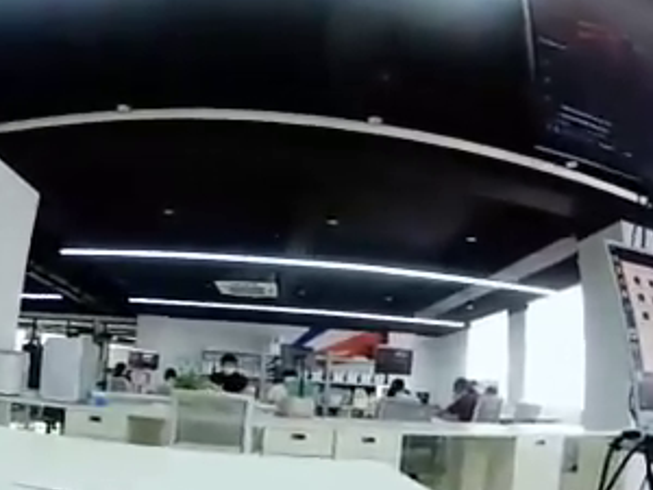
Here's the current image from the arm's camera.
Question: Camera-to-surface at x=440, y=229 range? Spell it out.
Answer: fifteen feet

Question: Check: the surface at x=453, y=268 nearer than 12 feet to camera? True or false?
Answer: false

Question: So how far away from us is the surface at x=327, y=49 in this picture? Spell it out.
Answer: eight feet

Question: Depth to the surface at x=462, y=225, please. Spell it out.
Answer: fourteen feet

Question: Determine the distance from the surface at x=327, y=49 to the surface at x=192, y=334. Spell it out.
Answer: twelve feet

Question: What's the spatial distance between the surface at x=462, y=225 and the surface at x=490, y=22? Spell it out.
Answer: eight feet

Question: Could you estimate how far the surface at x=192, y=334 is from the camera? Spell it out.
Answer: sixteen feet

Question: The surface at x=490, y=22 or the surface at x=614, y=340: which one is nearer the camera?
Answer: the surface at x=490, y=22

